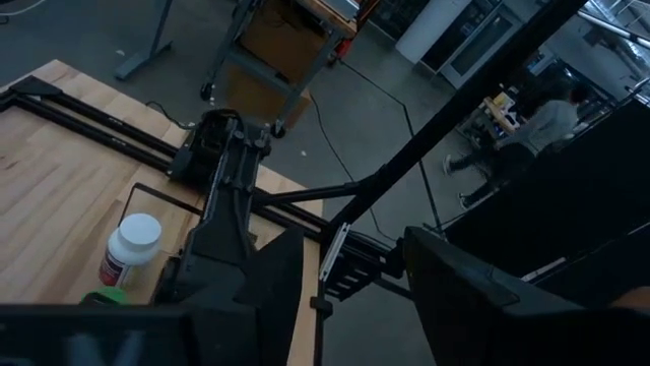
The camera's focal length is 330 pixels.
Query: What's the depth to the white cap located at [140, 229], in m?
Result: 0.448 m.
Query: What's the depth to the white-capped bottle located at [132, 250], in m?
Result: 0.445 m.
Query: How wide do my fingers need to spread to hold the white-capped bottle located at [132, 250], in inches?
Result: 2.3 in.
